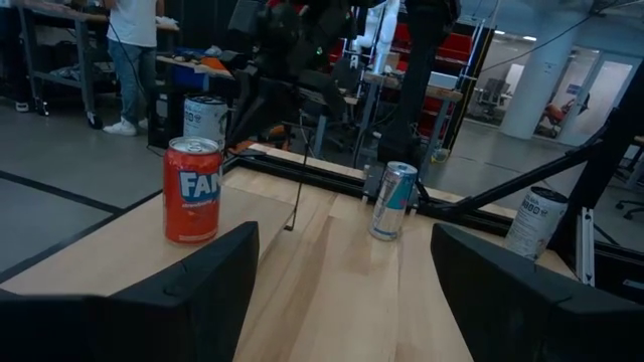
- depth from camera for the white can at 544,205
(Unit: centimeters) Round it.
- About 49 cm.
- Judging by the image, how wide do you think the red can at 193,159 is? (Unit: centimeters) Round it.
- That'd be about 6 cm.
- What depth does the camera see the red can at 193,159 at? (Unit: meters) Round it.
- Approximately 0.36 m.
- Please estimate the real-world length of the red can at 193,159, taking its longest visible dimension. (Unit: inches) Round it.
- 5 in end to end.
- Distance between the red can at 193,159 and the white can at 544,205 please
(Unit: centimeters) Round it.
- I get 50 cm.
